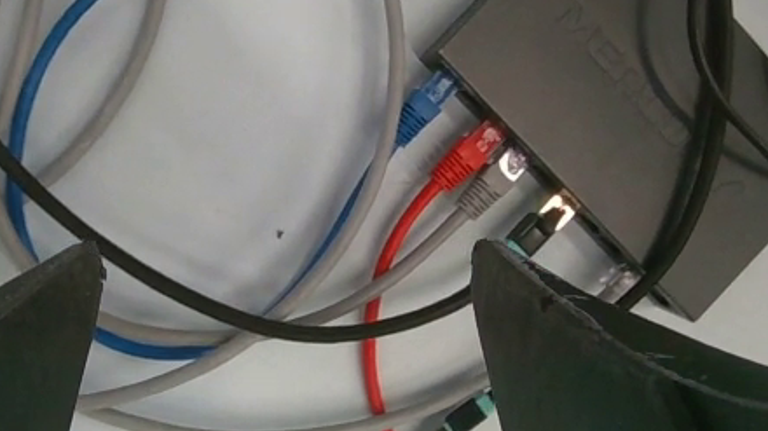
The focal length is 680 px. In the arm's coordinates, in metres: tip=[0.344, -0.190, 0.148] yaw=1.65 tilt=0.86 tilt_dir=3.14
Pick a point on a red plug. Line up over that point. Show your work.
Red plug: at (468, 154)
Where the gripper would land: (257, 211)
Gap right in the picture ≈ 0.085 m
Gap up in the picture ≈ 0.023 m
Picture right, in the arm's axes = (cos(yaw), sin(yaw)) = (cos(1.65), sin(1.65)) = (-0.079, 0.997)
Picture up, in the arm's axes = (-sin(yaw), cos(yaw)) = (-0.997, -0.079)
Move = gap right × picture right + gap up × picture up = 0.085 × (-0.079, 0.997) + 0.023 × (-0.997, -0.079) = (-0.030, 0.083) m
New position = tip + move = (0.344, -0.190) + (-0.030, 0.083) = (0.314, -0.107) m
Distance to move = √((-0.030)² + 0.083²) = 0.088 m
Lined up already (within 0.02 m)? 0.088 ≥ 0.02, so no
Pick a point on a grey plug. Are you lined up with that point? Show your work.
Grey plug: at (503, 177)
Where the gripper would land: (257, 211)
Gap right in the picture ≈ 0.100 m
Gap up in the picture ≈ 0.013 m
Picture right, in the arm's axes = (cos(yaw), sin(yaw)) = (cos(1.65), sin(1.65)) = (-0.079, 0.997)
Picture up, in the arm's axes = (-sin(yaw), cos(yaw)) = (-0.997, -0.079)
Move = gap right × picture right + gap up × picture up = 0.100 × (-0.079, 0.997) + 0.013 × (-0.997, -0.079) = (-0.021, 0.099) m
New position = tip + move = (0.344, -0.190) + (-0.021, 0.099) = (0.323, -0.091) m
Distance to move = √((-0.021)² + 0.099²) = 0.101 m
Lined up (within 0.02 m)? 0.101 ≥ 0.02, so no
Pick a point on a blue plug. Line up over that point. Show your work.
Blue plug: at (428, 110)
Where the gripper would land: (257, 211)
Gap right in the picture ≈ 0.068 m
Gap up in the picture ≈ 0.041 m
Picture right, in the arm's axes = (cos(yaw), sin(yaw)) = (cos(1.65), sin(1.65)) = (-0.079, 0.997)
Picture up, in the arm's axes = (-sin(yaw), cos(yaw)) = (-0.997, -0.079)
Move = gap right × picture right + gap up × picture up = 0.068 × (-0.079, 0.997) + 0.041 × (-0.997, -0.079) = (-0.046, 0.065) m
New position = tip + move = (0.344, -0.190) + (-0.046, 0.065) = (0.298, -0.125) m
Distance to move = √((-0.046)² + 0.065²) = 0.080 m
Lined up already (within 0.02 m)? 0.080 ≥ 0.02, so no
